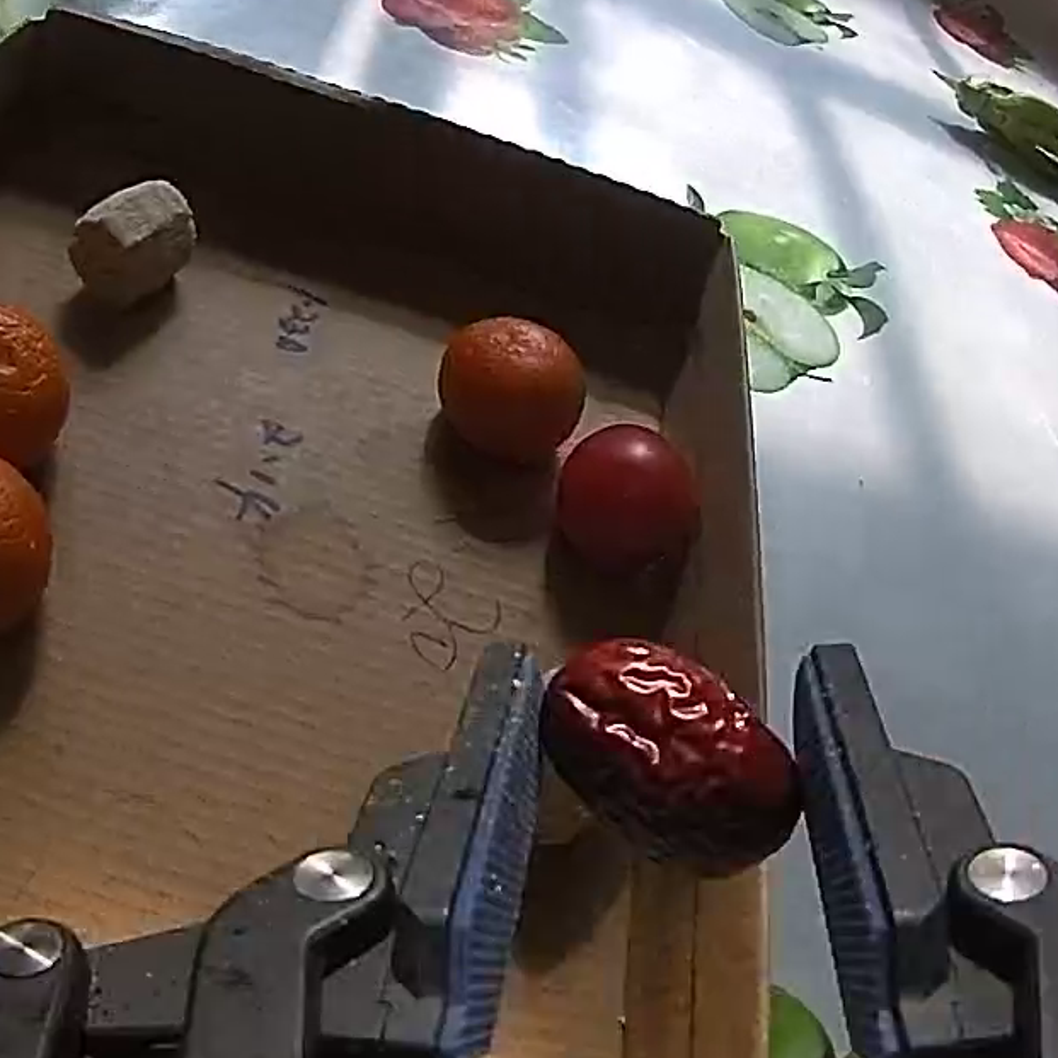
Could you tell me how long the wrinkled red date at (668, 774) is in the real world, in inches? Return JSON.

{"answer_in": 1.3}

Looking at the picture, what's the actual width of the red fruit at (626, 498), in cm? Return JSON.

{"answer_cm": 3.1}

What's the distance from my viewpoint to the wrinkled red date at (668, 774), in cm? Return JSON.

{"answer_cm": 11.1}

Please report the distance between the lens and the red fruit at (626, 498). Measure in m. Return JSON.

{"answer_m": 0.218}

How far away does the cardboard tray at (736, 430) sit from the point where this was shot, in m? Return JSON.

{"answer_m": 0.228}

